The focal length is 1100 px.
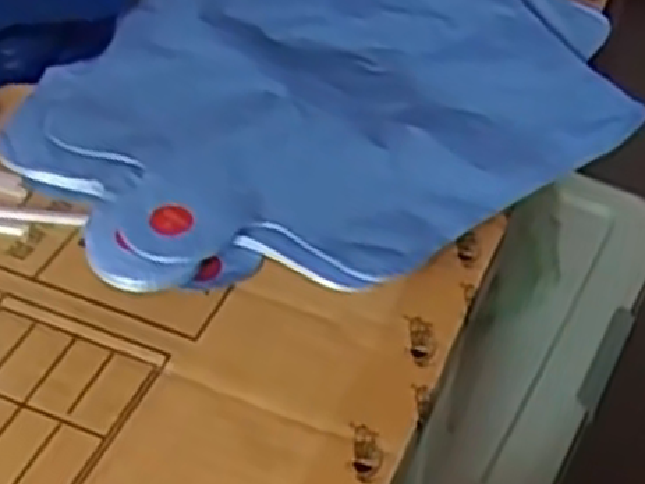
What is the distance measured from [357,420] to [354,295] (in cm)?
5.3

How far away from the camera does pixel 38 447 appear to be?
0.34m

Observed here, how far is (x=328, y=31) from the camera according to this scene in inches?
20.11

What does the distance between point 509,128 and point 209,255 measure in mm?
149

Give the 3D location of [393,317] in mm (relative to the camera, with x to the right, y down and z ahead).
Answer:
(25, 27, 386)

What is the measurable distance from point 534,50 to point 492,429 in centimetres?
41.7

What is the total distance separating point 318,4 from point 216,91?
9.5 cm

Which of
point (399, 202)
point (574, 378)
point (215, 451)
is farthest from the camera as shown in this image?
point (574, 378)

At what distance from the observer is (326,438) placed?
0.35 meters

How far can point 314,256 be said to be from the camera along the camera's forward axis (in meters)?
0.39

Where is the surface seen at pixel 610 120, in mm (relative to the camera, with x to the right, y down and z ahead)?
(123, -52, 463)

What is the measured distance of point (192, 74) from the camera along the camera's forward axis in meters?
0.47

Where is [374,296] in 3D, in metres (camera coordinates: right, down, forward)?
(0.018, 0.020, 0.389)

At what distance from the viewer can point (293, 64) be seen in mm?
483

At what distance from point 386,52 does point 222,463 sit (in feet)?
0.77

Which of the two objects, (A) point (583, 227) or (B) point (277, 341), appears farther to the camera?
(A) point (583, 227)

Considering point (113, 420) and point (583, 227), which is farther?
point (583, 227)

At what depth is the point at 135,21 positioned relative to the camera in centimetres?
49.6

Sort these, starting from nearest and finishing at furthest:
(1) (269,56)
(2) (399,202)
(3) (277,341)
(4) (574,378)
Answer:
(3) (277,341)
(2) (399,202)
(1) (269,56)
(4) (574,378)

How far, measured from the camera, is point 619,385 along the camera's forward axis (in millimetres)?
973

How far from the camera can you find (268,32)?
504mm

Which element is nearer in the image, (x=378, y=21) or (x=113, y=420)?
(x=113, y=420)

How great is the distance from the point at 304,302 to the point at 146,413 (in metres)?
0.07
